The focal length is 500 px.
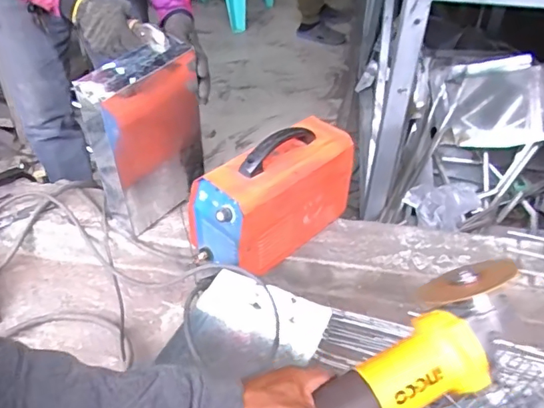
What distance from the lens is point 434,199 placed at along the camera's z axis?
135.2 cm

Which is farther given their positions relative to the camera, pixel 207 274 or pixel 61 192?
pixel 61 192

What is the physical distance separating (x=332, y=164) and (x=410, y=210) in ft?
1.596

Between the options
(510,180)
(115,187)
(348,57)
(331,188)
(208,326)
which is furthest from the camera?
(348,57)

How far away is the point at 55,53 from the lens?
1.233m

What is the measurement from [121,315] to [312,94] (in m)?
1.609

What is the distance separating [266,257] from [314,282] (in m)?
0.161

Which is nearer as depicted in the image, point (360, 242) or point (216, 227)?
point (216, 227)

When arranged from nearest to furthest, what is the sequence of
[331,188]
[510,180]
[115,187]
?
[331,188] → [115,187] → [510,180]

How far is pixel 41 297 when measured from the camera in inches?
42.37

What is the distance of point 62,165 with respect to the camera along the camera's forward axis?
1332mm

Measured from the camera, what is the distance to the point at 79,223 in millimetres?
1097

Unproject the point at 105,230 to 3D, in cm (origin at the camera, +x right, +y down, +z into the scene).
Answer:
(-36.0, 5.6, 107.0)

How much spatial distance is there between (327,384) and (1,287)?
92.5 centimetres

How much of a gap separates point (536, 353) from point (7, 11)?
1324mm

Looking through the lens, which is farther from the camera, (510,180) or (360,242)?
(510,180)

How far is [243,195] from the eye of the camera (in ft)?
2.825

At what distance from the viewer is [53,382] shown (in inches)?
13.39

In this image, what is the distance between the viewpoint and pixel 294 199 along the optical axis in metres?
0.943

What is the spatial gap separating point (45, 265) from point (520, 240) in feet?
3.450

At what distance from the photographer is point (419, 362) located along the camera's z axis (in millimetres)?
439

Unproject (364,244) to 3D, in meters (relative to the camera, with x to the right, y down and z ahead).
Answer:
(0.197, 0.087, 1.063)

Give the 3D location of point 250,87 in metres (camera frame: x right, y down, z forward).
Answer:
(-0.106, -0.578, 2.459)
